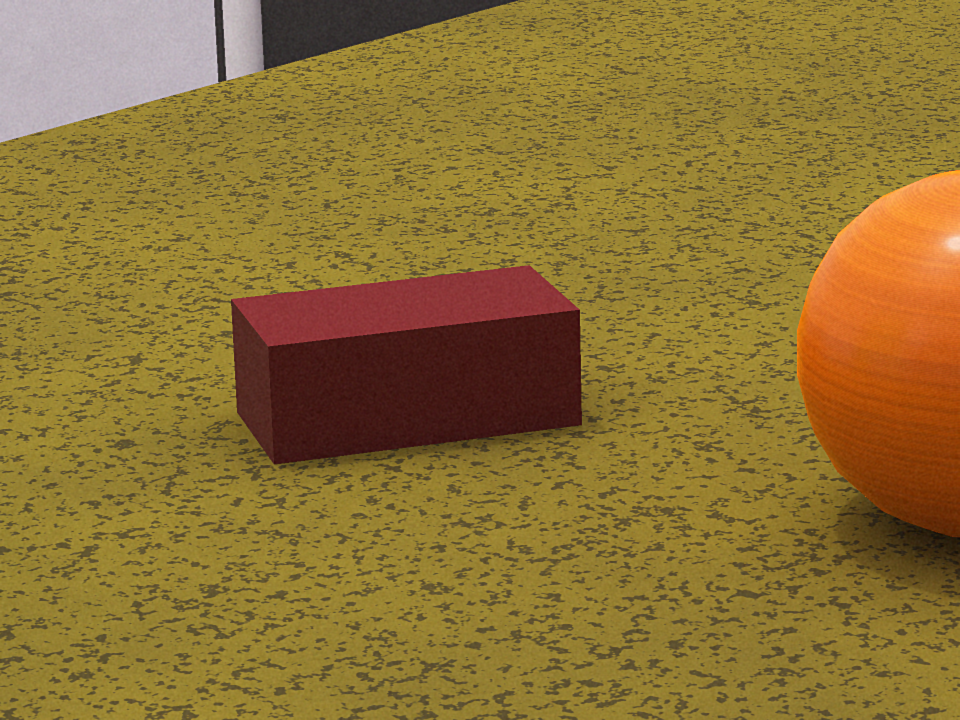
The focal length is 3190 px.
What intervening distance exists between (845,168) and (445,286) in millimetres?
202

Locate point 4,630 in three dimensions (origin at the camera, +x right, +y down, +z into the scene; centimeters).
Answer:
(-8.2, 4.7, 55.0)

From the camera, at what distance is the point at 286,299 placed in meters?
0.65

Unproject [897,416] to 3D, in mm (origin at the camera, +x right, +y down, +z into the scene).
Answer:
(72, 10, 549)

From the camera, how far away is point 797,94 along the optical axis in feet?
2.95

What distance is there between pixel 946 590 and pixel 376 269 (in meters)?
0.23

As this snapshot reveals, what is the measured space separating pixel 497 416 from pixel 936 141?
0.824 feet

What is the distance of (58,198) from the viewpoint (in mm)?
816

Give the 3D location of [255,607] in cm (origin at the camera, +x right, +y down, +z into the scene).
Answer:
(-3.9, 4.3, 55.6)

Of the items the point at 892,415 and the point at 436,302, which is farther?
the point at 436,302

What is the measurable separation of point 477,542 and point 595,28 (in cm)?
42.9

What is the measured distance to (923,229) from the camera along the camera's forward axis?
1.817 ft

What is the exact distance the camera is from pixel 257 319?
633 mm

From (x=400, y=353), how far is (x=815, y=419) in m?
0.09

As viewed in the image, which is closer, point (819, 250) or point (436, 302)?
point (436, 302)

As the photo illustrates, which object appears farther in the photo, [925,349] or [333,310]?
[333,310]

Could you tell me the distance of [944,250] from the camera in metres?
0.55

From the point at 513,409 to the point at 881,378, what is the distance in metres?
0.11

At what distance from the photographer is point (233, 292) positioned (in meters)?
0.73

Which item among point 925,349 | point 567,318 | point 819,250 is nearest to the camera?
point 925,349

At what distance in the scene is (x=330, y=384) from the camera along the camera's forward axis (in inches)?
24.52

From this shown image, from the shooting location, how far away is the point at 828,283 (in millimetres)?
565

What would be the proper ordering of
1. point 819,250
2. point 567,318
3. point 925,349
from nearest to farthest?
point 925,349
point 567,318
point 819,250
